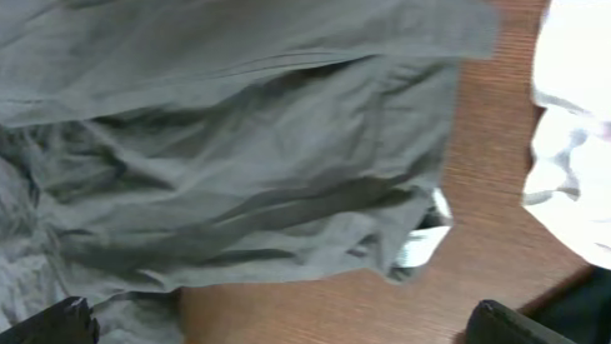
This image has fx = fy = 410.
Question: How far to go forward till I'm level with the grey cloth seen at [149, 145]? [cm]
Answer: 23.8 centimetres.

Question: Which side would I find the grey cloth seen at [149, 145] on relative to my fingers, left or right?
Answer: Left.

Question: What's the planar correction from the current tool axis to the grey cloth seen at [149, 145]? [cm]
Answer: Left: 10.9 centimetres and down: 4.8 centimetres.

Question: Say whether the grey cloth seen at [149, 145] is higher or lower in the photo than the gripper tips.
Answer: Higher.

